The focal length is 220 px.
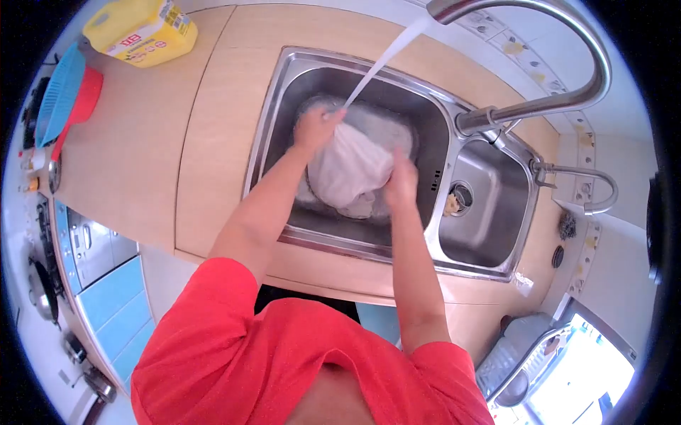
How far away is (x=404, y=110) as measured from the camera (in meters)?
0.491

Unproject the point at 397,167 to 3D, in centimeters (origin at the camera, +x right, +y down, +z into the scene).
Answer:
(12.2, -10.8, 38.2)

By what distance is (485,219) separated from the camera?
1.807 feet

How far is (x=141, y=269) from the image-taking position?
4.050ft

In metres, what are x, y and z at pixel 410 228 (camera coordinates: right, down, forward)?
(0.134, 0.004, 0.355)

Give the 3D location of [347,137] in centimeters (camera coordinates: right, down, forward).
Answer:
(3.1, -17.8, 41.3)

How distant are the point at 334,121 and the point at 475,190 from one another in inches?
18.41

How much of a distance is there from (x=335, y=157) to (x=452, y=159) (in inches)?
9.88

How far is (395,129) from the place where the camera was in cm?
50.9

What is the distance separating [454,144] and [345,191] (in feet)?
0.865

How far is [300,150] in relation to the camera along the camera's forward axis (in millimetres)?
373

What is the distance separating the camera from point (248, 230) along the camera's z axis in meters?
0.286

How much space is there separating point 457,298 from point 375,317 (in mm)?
543

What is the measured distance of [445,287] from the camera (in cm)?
45.5

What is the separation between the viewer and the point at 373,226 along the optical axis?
0.576m

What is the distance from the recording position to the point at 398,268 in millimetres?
358
